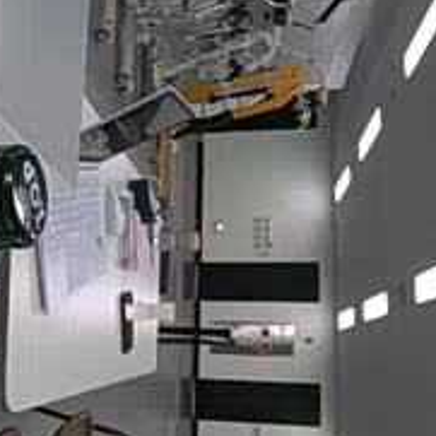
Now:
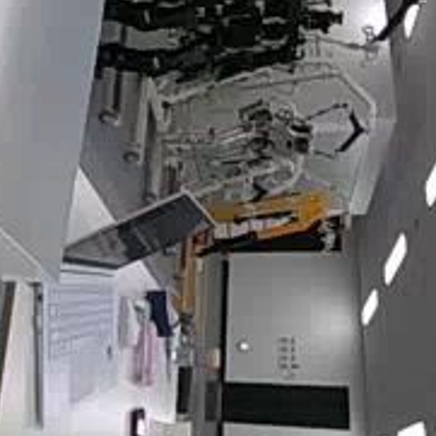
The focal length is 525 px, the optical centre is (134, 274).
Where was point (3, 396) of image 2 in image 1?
[12, 287]
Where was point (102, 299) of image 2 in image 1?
[91, 193]
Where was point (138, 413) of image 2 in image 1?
[126, 296]
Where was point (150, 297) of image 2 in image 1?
[132, 186]
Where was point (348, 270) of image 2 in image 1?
[322, 147]
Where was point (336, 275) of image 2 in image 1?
[310, 153]
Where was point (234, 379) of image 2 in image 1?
[211, 260]
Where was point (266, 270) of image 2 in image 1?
[241, 151]
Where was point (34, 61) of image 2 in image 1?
out of view
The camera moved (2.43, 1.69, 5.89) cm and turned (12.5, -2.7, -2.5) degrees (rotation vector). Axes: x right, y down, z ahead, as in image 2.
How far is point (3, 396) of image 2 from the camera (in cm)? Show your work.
Same point in image 1: (12, 287)
Lens distortion: small
With the camera's turn undone = (12, 287) rotated by (-12.5, 2.7, 2.5) degrees = (32, 398)
Shift in x = 32 - 3 = 29 px
Pixels from centre = 32 - 134 = -102 px
Depth = (focal length · move right - pixels from centre · move ahead) / shift = (525 · 2.43 - (-102) · 5.89) / 29 = (1275.75 - (-600.78)) / 29 = 1876.53 / 29 = 64.7 cm
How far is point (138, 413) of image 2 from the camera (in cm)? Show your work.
Same point in image 1: (126, 296)
Lens distortion: small
With the camera's turn undone = (126, 296) rotated by (-12.5, 2.7, 2.5) degrees = (147, 414)
Shift in x = 147 - 138 = 9 px, too small to triangulate
Depth ≈ 126.5 cm
